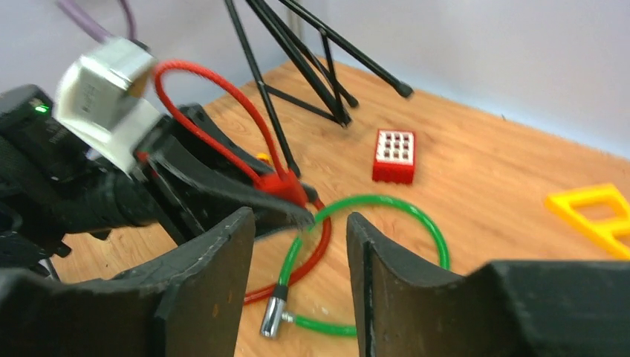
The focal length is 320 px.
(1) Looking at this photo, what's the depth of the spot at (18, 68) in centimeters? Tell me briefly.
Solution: It's about 51.8 cm away.
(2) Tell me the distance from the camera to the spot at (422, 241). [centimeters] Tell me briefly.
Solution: About 42.3 cm.
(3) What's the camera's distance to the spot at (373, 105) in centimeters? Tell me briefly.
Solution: Roughly 66.1 cm.
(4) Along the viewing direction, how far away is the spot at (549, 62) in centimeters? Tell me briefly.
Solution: Its depth is about 51.6 cm.
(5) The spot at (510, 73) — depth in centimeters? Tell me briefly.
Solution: That's 56.5 cm.
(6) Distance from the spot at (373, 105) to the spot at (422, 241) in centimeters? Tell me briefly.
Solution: Just about 33.3 cm.
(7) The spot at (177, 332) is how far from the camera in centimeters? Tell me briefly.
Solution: Approximately 6.7 cm.
